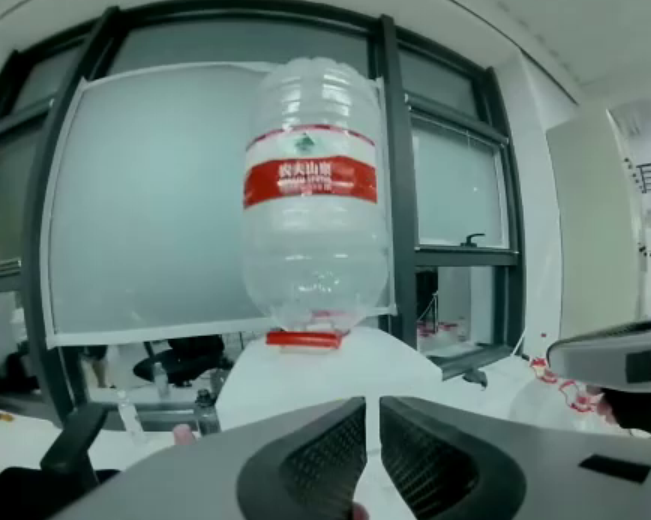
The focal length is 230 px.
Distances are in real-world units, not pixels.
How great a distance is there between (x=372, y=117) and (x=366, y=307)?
0.301m

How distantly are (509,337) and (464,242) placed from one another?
0.776 metres

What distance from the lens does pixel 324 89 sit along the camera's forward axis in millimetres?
291

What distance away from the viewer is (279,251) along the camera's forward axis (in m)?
0.289

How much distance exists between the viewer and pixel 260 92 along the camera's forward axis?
12.87 inches

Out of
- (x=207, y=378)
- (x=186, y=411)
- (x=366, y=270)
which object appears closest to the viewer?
(x=366, y=270)

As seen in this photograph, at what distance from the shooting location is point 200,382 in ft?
3.809

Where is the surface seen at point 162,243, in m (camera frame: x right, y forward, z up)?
(-0.630, 0.814, 0.076)

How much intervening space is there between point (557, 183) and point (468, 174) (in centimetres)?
53.6

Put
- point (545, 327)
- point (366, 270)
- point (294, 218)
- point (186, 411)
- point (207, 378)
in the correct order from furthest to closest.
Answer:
1. point (207, 378)
2. point (545, 327)
3. point (186, 411)
4. point (366, 270)
5. point (294, 218)

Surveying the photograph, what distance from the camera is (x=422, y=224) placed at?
102.9 centimetres

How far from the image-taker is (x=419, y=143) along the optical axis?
42.05 inches

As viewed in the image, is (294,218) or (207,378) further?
(207,378)

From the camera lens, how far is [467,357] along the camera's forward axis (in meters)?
1.090

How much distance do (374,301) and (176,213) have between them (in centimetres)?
85.2

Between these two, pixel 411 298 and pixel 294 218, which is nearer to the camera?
pixel 294 218

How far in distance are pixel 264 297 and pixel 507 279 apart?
1.542 m

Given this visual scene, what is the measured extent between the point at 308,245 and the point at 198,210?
757 millimetres

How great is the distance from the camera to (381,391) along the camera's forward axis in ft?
0.783

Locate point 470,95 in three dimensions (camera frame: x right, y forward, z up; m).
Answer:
(0.982, 1.270, 1.252)

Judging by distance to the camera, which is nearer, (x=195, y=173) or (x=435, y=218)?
(x=195, y=173)

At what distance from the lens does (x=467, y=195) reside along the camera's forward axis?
111.9 cm

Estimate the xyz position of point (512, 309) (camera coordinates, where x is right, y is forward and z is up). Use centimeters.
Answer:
(121.1, 114.3, -30.1)
